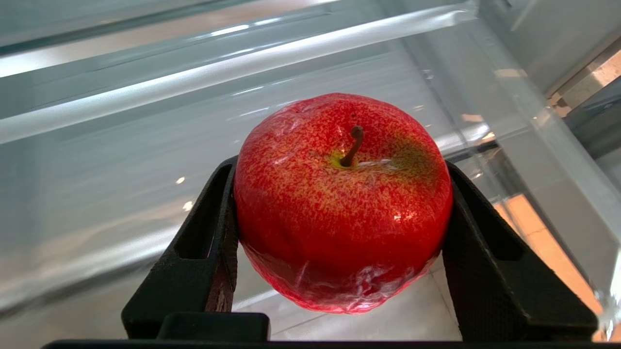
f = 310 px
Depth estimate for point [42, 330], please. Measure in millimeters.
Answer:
Maybe 248 millimeters.
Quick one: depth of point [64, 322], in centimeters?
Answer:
It's roughly 25.0 centimeters from the lens.
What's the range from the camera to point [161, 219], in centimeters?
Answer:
Estimated at 23.8 centimeters.
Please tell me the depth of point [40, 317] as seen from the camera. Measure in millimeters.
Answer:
Approximately 247 millimeters.
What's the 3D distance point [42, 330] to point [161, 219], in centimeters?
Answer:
Best guess: 13.6 centimeters.
